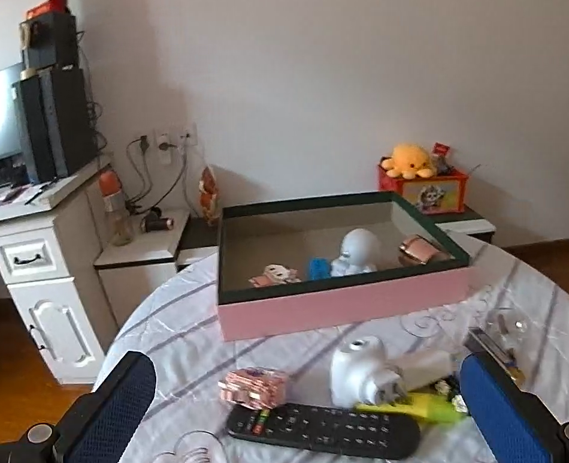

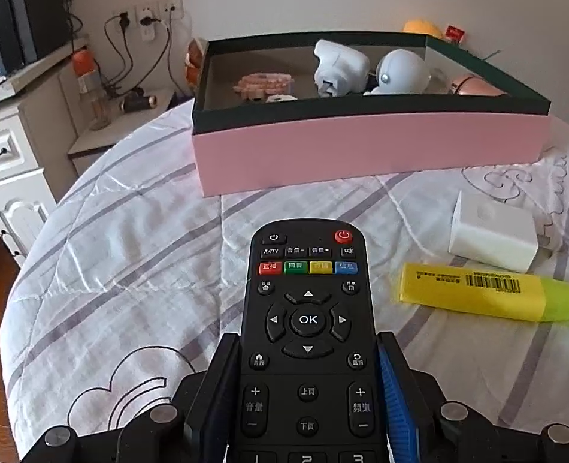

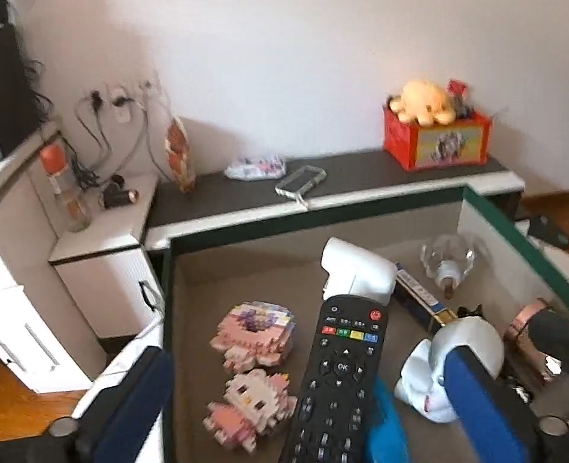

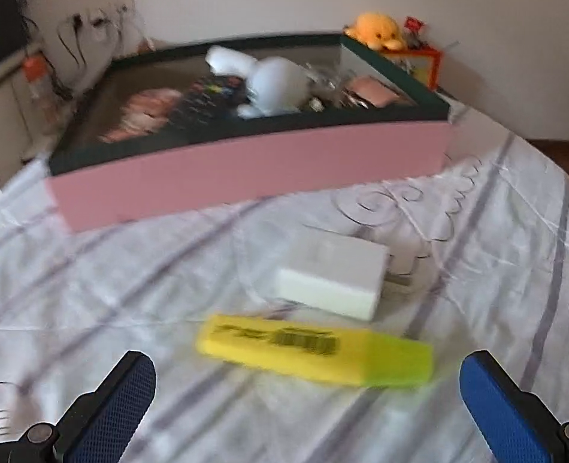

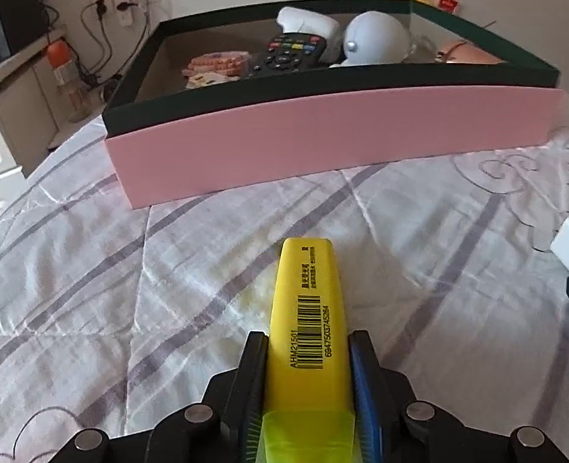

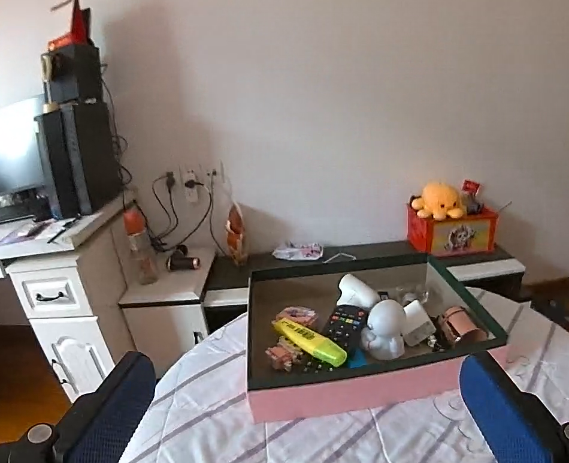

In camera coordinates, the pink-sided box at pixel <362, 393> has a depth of 0.33 metres.
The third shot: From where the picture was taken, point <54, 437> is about 0.06 metres away.
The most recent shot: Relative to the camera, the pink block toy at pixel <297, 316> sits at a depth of 0.46 metres.
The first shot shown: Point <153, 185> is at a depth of 1.42 metres.
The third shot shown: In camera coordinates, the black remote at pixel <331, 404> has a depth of 0.19 metres.
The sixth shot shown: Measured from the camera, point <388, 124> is 1.35 metres away.
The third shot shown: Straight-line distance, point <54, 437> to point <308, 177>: 1.08 metres.
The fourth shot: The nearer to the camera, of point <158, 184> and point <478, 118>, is point <158, 184>.
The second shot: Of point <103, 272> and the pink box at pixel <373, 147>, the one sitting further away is the pink box at pixel <373, 147>.
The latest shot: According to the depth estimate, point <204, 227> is 1.46 metres from the camera.
